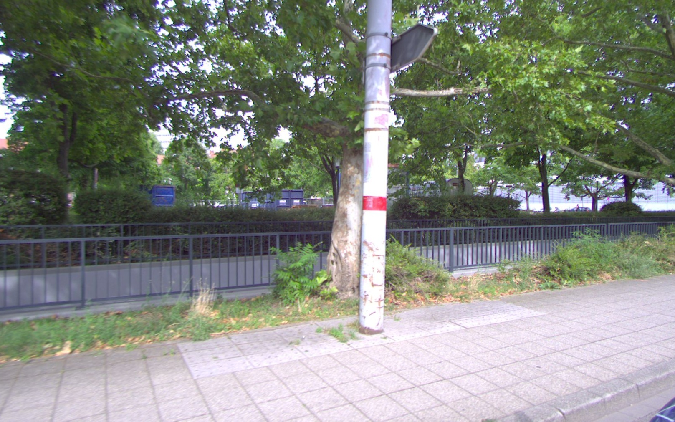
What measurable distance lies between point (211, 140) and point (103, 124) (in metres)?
5.92

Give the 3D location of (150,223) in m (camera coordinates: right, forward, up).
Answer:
(-4.48, 9.90, -0.27)

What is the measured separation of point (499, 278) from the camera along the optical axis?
8.12 m

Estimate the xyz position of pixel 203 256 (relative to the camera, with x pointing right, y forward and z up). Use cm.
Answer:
(-371, 1144, -121)

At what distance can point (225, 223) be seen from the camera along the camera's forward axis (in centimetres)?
1135

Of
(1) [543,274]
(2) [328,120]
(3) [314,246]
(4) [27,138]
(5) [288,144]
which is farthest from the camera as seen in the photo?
(4) [27,138]

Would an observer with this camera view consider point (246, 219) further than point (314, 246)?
Yes

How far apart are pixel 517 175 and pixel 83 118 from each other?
1240 inches

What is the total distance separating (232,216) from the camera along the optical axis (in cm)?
1171

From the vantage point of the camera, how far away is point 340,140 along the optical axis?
19.2 ft

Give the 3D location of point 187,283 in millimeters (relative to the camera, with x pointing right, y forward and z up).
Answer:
(-3665, 10146, -1700)

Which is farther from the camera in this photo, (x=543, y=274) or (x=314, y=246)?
(x=543, y=274)

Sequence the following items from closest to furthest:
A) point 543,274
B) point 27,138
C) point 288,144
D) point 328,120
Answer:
point 328,120, point 543,274, point 288,144, point 27,138

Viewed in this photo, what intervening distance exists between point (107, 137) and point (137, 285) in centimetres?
816

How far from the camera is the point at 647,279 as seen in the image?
26.0 feet

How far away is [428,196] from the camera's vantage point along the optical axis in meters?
15.0

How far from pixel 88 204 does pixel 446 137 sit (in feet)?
36.9

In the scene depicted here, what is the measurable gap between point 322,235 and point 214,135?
20.0ft

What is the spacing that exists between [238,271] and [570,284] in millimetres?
7518

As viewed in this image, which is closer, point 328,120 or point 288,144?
point 328,120

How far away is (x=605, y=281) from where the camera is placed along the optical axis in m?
7.55

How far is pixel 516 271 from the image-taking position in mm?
8065

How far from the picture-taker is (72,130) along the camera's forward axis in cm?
1353
